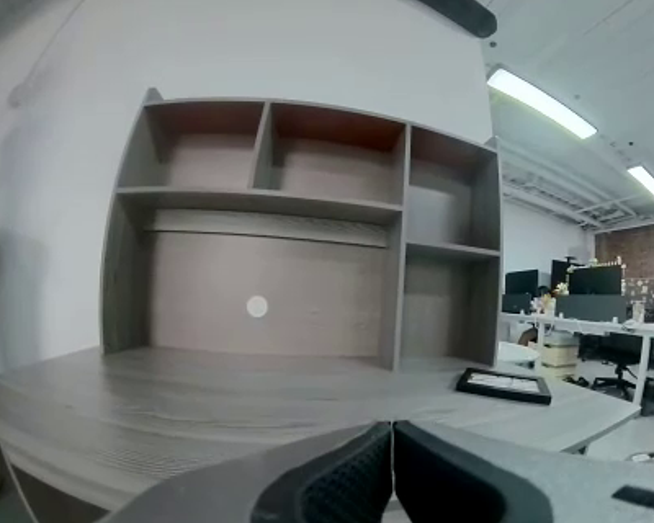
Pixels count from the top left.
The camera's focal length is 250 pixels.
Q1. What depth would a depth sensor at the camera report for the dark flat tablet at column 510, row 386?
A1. 300 mm

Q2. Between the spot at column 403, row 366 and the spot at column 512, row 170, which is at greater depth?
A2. The spot at column 512, row 170

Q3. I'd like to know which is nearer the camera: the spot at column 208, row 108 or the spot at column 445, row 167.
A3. The spot at column 208, row 108

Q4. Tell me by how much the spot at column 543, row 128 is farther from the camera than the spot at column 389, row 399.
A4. 1699 mm

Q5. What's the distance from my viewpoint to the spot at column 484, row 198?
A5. 580 mm

